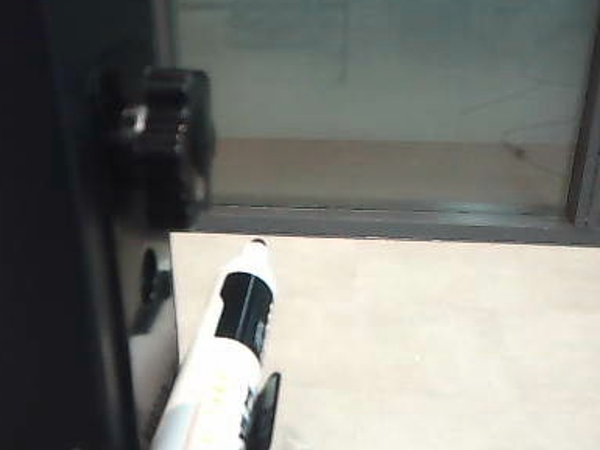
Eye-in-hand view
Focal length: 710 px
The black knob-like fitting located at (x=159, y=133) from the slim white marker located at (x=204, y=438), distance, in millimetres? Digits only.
48
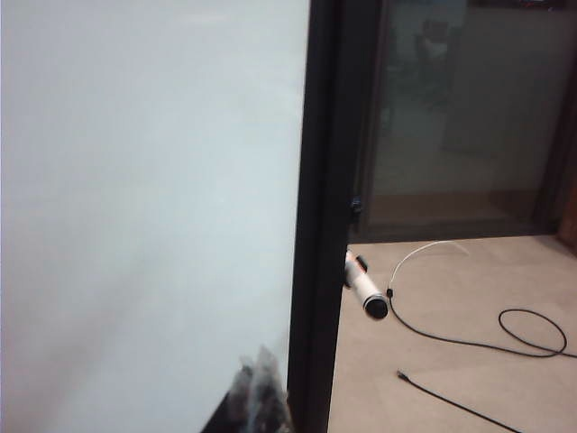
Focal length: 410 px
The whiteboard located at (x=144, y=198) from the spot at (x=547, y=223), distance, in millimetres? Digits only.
2643
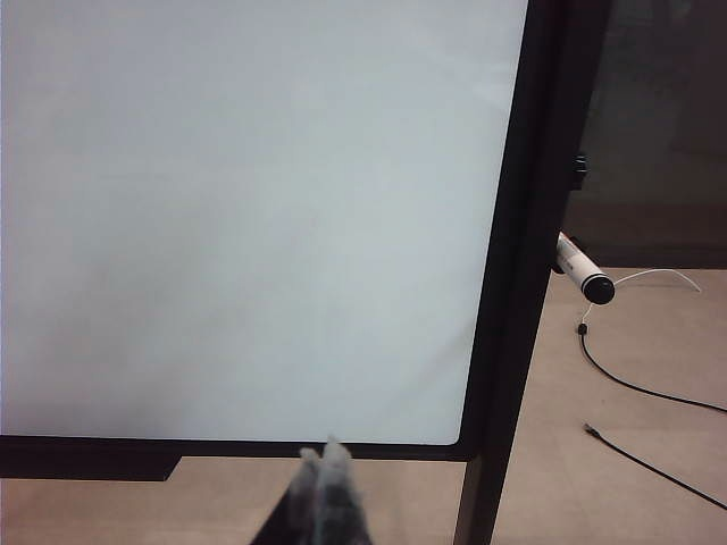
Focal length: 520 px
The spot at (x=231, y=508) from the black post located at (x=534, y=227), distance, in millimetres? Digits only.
1012
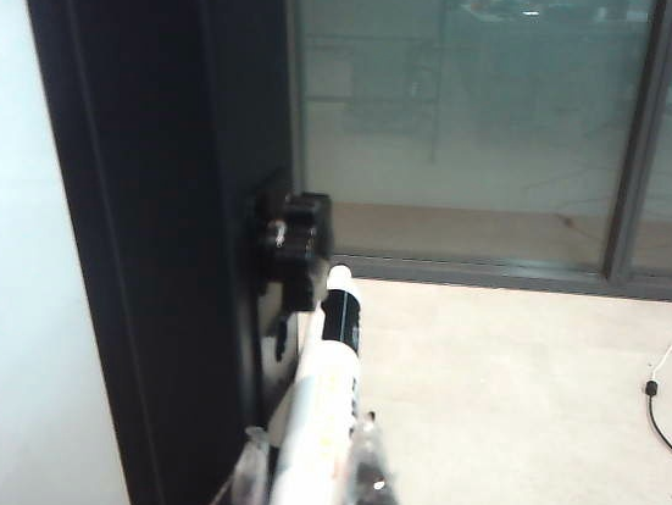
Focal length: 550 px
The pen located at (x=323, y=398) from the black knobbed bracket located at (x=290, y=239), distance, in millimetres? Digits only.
38
